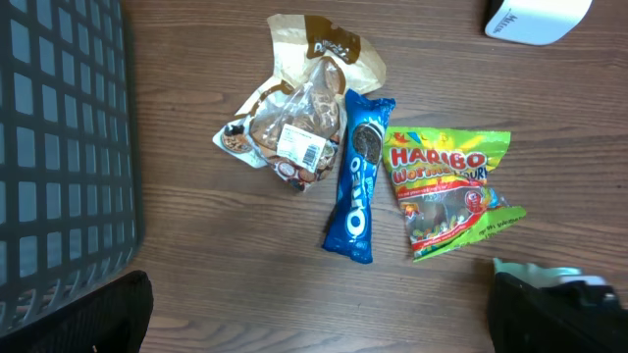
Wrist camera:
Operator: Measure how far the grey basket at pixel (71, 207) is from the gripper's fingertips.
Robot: 24.9 centimeters
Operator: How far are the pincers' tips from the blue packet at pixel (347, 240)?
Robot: 26.4 centimeters
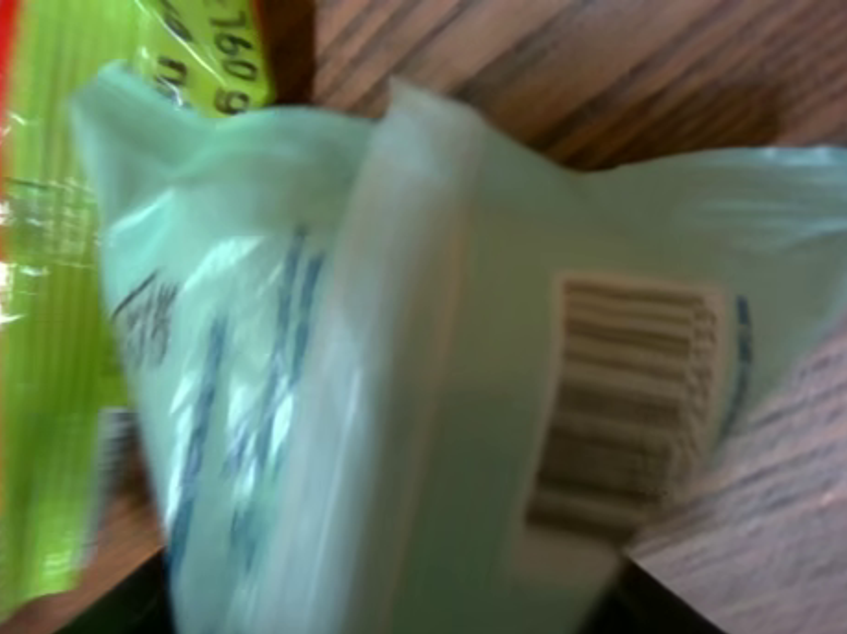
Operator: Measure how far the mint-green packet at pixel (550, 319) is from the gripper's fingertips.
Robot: 5.4 centimeters
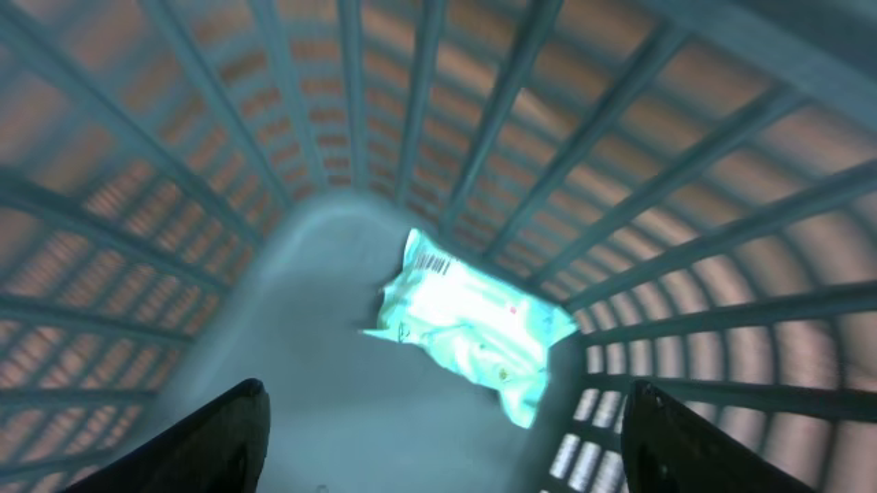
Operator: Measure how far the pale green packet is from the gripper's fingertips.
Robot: 18.2 centimeters
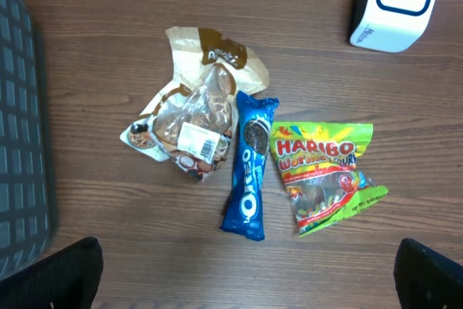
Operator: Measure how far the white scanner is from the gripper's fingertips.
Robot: 39.9 centimeters
